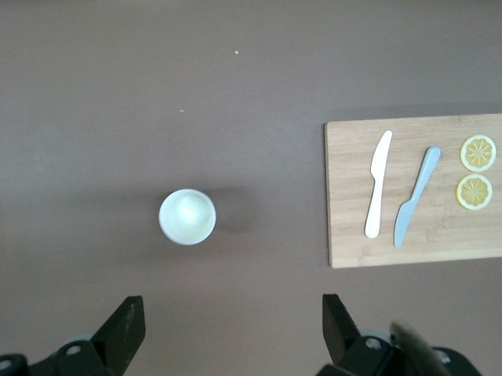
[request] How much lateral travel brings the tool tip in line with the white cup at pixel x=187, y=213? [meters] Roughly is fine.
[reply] Left by 0.08 m.
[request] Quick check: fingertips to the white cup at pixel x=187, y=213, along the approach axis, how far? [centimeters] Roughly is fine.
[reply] 27 cm.
